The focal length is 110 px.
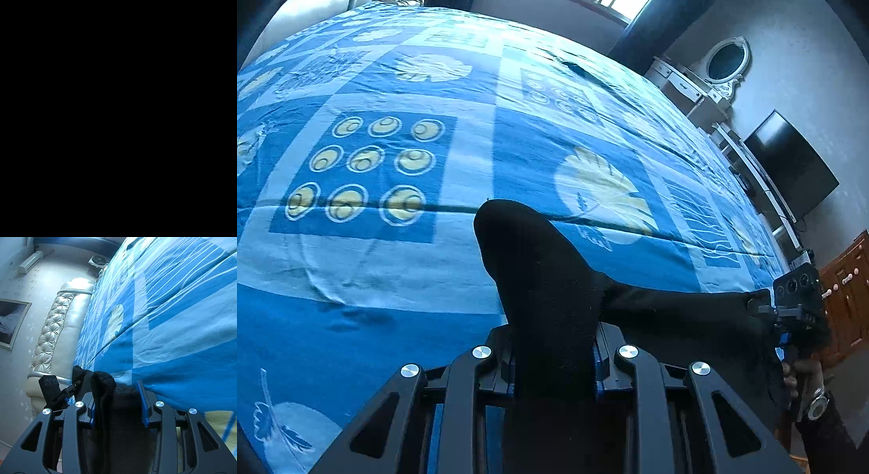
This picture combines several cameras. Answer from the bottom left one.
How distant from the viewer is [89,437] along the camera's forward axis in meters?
0.09

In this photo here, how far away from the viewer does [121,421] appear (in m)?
0.09

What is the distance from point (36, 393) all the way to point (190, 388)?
1.33m

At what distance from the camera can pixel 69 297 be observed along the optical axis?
139.3 cm

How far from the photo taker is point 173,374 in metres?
0.09

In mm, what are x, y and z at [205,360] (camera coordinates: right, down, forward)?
(64, 4, 65)

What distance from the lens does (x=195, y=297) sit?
0.08 meters

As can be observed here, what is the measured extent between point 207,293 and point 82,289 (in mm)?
1784

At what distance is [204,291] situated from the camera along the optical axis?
0.07m

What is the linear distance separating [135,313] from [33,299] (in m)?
2.15

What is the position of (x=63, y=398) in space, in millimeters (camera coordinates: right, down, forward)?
(-150, 117, 263)

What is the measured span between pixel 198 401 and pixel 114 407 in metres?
0.07

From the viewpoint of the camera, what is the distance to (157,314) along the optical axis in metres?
0.13

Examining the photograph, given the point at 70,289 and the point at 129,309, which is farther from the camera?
the point at 70,289

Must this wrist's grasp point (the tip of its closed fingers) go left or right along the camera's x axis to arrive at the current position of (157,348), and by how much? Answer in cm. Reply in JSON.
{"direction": "right", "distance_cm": 4.0}

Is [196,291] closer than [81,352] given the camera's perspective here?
Yes

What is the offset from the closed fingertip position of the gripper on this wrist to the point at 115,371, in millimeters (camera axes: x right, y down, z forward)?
(-10, -5, 85)

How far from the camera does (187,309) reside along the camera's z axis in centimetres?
8.7

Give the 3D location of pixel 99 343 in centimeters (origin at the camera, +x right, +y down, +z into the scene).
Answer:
(-6.5, -4.3, 38.3)

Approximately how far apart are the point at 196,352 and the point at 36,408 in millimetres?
1504

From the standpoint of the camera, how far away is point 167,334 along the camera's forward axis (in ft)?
0.36

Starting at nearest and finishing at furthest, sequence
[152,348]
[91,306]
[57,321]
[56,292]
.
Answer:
[152,348]
[91,306]
[57,321]
[56,292]

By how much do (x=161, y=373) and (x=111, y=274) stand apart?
27.20 inches

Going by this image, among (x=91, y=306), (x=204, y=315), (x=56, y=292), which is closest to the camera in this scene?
(x=204, y=315)

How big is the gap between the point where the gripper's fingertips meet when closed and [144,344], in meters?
0.06

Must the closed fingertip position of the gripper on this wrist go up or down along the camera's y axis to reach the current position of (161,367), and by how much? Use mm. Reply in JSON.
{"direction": "up", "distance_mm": 23}

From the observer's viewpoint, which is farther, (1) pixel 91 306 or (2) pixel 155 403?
(1) pixel 91 306
